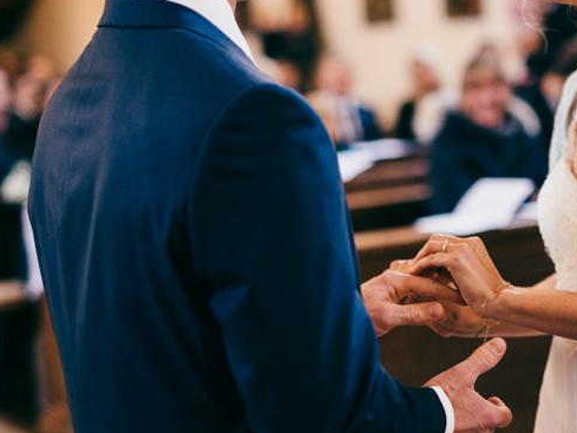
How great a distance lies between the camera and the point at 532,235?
11.1ft

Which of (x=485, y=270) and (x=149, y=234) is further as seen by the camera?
(x=485, y=270)

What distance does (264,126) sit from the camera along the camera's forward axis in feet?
3.76

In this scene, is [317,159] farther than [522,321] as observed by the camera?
No

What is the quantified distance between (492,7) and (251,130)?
348 inches

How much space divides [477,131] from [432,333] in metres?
2.33

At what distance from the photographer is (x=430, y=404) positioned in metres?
1.31

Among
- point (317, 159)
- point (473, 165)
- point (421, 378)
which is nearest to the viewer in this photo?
point (317, 159)

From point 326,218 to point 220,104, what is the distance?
0.17m

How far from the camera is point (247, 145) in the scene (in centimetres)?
114

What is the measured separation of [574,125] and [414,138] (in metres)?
7.11

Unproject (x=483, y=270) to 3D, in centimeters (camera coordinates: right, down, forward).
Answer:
(31, 9, 166)

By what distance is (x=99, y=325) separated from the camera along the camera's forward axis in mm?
1258

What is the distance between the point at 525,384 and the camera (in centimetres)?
330

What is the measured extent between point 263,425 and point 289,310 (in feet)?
0.44

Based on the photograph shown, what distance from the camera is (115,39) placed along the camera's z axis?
1.29 meters

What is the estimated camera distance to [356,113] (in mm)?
9592

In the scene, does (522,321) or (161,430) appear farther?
(522,321)

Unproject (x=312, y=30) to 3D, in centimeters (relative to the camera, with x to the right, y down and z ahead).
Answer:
(27, -213, 1207)

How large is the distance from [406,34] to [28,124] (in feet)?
16.7

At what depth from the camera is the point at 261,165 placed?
114 cm

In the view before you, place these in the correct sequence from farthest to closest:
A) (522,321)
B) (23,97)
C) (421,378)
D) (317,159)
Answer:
1. (23,97)
2. (421,378)
3. (522,321)
4. (317,159)

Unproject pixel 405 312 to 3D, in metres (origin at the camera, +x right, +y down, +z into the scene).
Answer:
(0.17, 0.14, 1.58)
